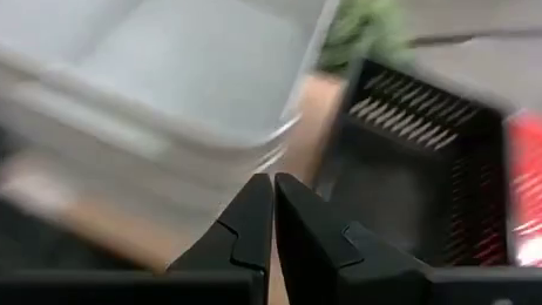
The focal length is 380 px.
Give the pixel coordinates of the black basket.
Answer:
(417, 155)

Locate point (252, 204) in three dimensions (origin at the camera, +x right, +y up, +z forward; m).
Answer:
(-0.004, -0.011, 0.085)

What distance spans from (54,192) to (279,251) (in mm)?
184

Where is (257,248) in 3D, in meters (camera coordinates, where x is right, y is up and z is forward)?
(-0.002, -0.016, 0.067)

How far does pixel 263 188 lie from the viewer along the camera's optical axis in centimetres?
9.5

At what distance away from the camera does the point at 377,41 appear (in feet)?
1.499

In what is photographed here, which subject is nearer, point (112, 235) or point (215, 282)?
point (215, 282)

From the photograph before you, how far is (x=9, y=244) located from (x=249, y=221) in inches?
13.89

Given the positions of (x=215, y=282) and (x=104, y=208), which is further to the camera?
(x=104, y=208)

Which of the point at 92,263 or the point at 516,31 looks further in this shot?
the point at 516,31

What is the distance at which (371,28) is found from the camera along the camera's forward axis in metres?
0.466

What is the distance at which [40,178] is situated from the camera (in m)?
0.227

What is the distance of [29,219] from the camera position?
350 millimetres

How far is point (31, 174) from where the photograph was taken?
0.226m

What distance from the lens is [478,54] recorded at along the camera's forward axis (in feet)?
6.169

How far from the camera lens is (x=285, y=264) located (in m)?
0.092

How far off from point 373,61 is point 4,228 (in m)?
0.362
